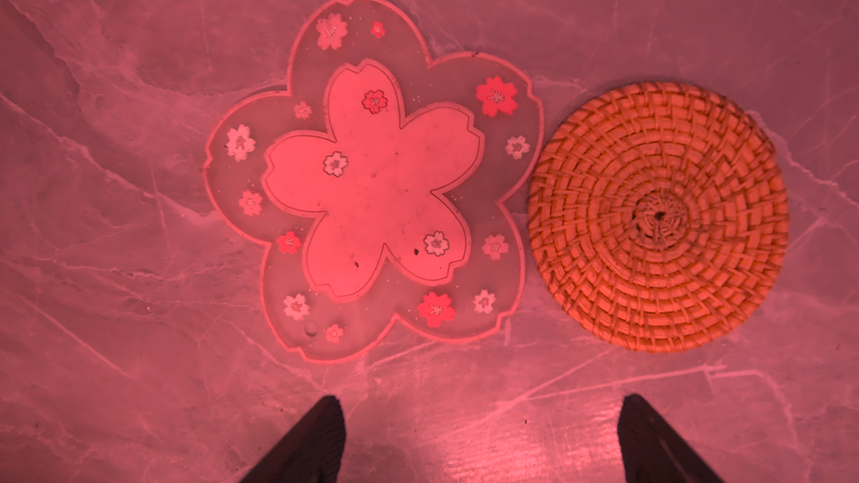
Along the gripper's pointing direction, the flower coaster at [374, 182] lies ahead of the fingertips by 92 mm.
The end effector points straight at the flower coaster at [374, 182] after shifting 46 mm to the left and 21 mm up.
